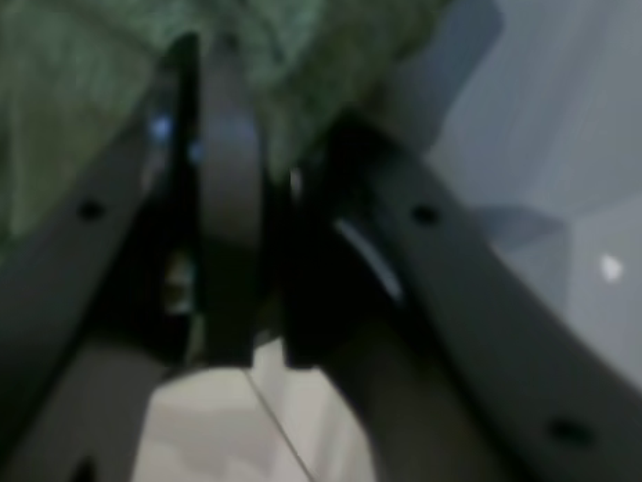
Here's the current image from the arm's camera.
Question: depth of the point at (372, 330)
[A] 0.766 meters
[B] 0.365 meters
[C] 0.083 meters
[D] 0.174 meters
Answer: [C] 0.083 meters

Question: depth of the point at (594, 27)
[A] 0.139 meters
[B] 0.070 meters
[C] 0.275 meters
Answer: [A] 0.139 meters

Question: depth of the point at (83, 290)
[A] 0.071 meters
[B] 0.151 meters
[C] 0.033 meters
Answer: [A] 0.071 meters

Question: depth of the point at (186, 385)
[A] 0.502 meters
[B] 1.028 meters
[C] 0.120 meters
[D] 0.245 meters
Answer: [D] 0.245 meters

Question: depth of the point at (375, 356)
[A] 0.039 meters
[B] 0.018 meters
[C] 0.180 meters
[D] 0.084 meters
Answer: [D] 0.084 meters

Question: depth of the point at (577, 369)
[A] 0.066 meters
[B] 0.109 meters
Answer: [A] 0.066 meters

